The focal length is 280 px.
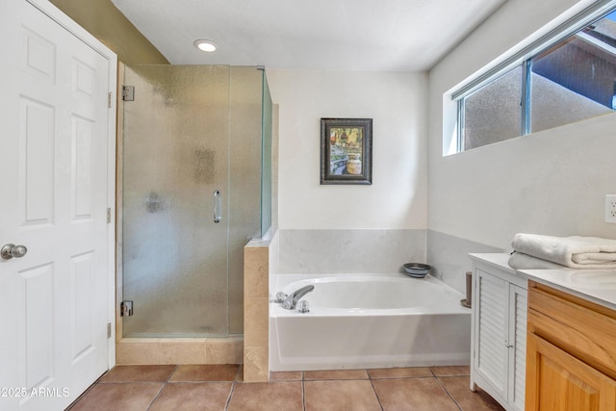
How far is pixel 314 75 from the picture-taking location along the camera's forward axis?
104 inches

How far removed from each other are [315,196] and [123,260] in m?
1.62

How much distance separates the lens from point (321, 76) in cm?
266

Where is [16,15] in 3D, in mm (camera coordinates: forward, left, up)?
(1160, 1218, 794)

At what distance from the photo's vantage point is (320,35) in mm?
2062

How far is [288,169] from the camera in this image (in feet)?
8.78

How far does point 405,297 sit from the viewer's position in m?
2.51

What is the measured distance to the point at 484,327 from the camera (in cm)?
146

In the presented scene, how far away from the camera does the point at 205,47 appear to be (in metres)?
2.27

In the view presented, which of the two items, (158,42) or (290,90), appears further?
(290,90)

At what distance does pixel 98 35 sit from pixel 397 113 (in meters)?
2.37

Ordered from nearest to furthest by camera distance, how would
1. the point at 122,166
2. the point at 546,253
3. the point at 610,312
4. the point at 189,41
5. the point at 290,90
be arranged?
the point at 610,312 < the point at 546,253 < the point at 122,166 < the point at 189,41 < the point at 290,90

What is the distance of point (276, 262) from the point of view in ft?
8.35

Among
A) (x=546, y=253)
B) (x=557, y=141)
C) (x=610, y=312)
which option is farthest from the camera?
(x=557, y=141)

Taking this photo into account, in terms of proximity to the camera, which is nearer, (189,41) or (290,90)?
(189,41)

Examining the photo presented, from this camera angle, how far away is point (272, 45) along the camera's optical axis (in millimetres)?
2225

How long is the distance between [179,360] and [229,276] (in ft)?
2.11

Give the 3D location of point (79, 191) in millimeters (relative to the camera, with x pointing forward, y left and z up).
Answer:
(1522, 1255, 79)

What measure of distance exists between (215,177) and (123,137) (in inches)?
25.3

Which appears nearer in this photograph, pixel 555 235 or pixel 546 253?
pixel 546 253

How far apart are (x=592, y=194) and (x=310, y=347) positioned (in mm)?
1714

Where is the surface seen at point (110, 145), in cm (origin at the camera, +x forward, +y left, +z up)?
(175, 125, 38)

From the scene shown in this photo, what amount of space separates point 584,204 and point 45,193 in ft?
8.33
